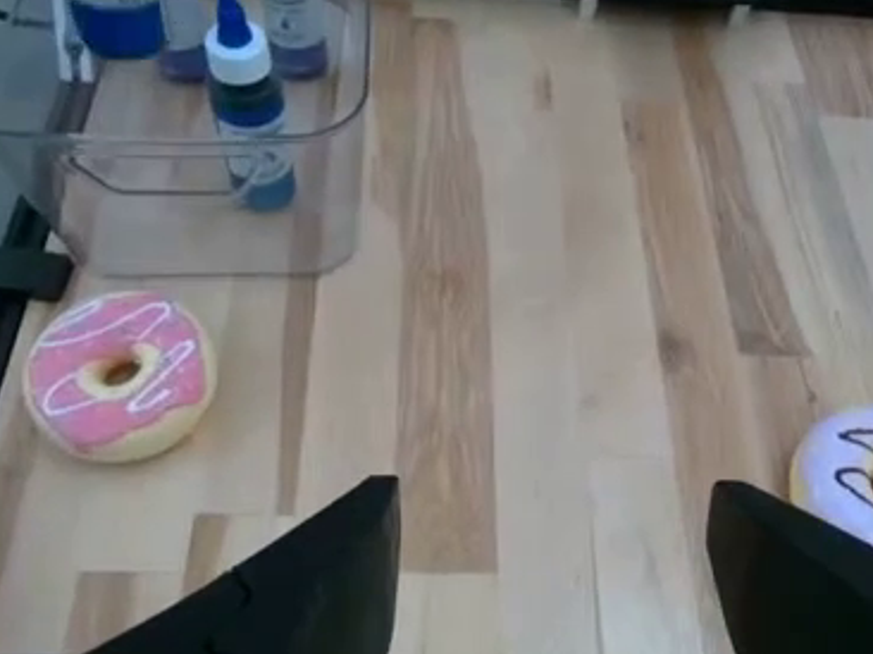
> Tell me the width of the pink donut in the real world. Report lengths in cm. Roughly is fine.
8 centimeters
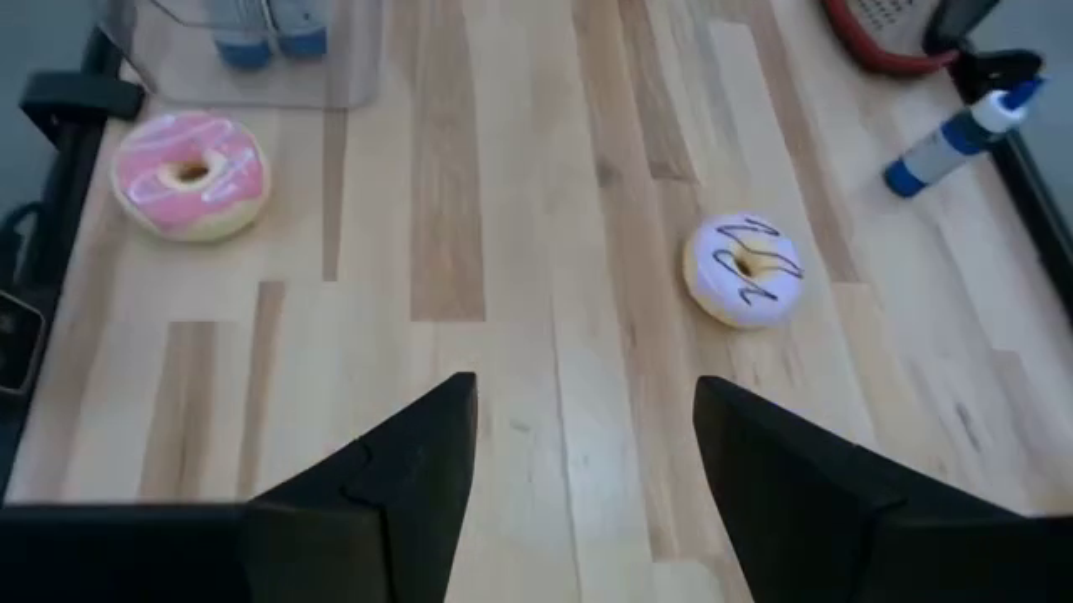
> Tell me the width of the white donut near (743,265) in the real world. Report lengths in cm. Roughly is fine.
8 centimeters
